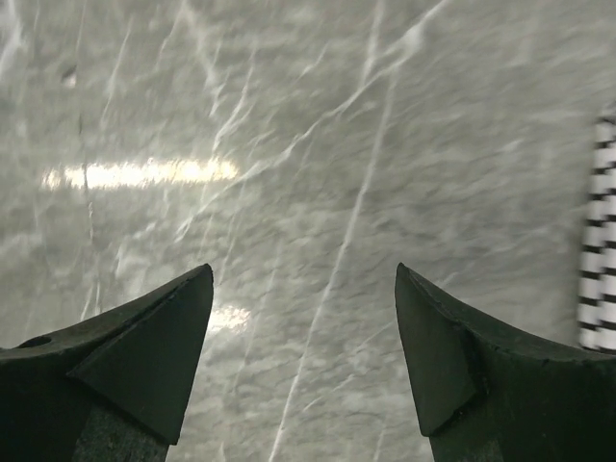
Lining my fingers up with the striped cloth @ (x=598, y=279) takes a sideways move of 21.3cm to the right.
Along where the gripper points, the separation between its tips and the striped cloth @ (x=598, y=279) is 6.9cm.
